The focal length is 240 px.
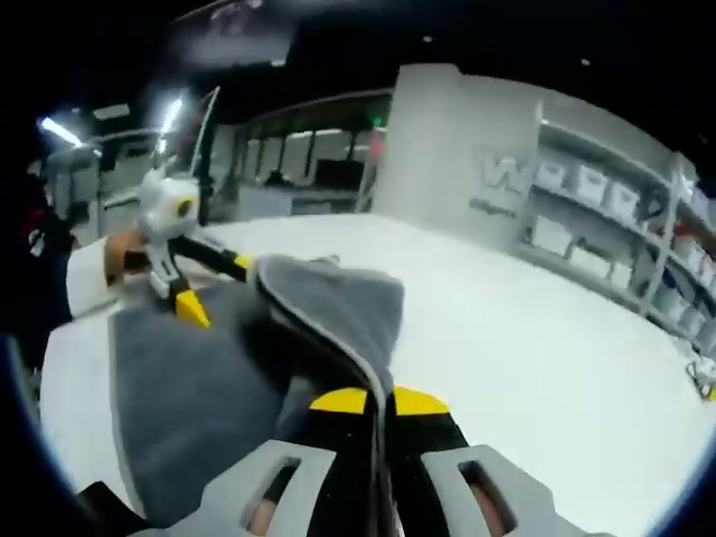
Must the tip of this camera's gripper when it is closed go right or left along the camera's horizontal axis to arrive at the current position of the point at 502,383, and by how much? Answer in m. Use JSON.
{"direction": "right", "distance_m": 0.121}

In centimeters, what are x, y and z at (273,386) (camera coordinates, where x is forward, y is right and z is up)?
(15.1, -7.2, -7.9)

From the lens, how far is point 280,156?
4.143 m

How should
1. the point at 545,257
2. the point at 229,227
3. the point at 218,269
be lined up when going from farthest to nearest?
1. the point at 545,257
2. the point at 229,227
3. the point at 218,269

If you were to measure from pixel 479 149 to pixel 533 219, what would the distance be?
0.925m

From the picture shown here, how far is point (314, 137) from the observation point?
3621 mm

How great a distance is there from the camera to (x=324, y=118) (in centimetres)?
341.6

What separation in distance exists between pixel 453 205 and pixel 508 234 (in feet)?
2.196

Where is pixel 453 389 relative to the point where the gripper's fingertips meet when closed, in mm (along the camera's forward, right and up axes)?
(61, 62, -45)

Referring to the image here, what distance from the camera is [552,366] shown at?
0.738 feet

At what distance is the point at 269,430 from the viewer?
0.119 meters

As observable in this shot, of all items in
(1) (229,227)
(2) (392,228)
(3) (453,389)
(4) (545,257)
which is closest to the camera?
(3) (453,389)

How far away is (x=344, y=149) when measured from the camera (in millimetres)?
3431

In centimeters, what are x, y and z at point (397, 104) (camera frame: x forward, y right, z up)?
(216.5, 28.6, 197.8)

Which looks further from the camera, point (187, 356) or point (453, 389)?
point (453, 389)

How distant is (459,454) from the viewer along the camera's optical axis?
5.6cm

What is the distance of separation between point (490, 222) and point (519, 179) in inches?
22.69

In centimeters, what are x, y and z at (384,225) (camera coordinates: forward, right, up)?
(86.3, 4.4, 19.6)

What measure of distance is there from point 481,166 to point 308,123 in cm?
325.1

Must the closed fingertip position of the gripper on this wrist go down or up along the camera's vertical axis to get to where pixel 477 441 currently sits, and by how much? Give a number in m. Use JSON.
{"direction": "down", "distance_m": 0.068}

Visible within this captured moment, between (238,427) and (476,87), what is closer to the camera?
(238,427)

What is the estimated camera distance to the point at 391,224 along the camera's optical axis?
0.907m

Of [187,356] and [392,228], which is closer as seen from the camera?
[187,356]

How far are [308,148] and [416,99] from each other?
243.0 cm

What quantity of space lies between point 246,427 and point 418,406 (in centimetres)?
11.3

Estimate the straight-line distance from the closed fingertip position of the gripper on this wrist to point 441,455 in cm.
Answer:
7.2

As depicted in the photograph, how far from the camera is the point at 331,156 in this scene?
357.5 cm
